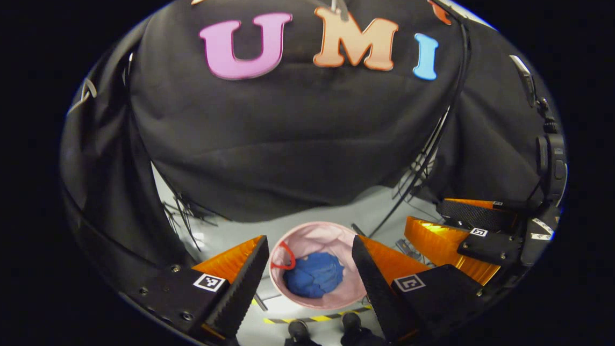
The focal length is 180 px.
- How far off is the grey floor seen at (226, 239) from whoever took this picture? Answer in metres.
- 0.911 metres
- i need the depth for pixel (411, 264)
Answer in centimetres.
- 9.2 centimetres
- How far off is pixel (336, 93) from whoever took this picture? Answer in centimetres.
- 55.2 centimetres
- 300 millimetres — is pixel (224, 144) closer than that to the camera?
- no
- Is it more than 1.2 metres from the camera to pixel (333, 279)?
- no
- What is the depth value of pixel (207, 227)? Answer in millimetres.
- 947 millimetres
